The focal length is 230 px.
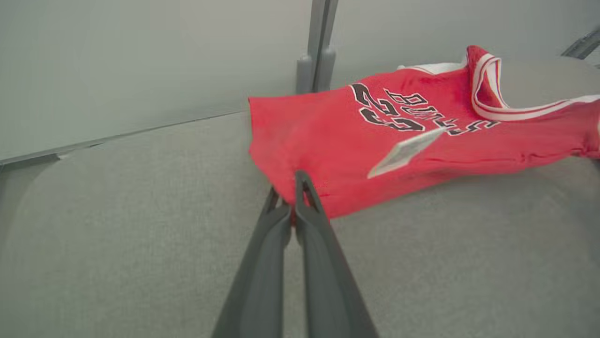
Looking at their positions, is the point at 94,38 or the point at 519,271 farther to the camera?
the point at 94,38

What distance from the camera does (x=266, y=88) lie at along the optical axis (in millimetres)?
626

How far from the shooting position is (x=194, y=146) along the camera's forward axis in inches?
12.24

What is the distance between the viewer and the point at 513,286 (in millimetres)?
224

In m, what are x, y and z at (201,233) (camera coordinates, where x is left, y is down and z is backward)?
(0.105, 0.076, -0.247)

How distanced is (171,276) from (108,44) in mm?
443

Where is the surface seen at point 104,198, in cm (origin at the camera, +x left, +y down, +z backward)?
(23.3, 4.3, -27.0)

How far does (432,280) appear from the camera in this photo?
226 millimetres

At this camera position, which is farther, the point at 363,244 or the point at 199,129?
the point at 199,129

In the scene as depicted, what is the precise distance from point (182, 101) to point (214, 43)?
18.4 cm

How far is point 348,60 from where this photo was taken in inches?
24.19

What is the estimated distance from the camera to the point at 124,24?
0.404 meters

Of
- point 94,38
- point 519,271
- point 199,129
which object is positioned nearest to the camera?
point 519,271

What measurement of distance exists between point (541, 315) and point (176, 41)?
27.26 inches

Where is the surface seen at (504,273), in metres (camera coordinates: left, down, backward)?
(-0.215, 0.116, -0.230)

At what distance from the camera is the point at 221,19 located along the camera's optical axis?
45.4cm

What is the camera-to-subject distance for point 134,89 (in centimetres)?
49.7

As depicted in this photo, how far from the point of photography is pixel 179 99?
592mm

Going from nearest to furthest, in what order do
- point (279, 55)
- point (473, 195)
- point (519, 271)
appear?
point (519, 271), point (473, 195), point (279, 55)

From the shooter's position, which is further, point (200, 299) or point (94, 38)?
point (94, 38)

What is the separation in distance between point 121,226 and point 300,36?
48.8cm

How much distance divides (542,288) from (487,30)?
66.4 cm

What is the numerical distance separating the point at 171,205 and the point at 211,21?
0.385 meters
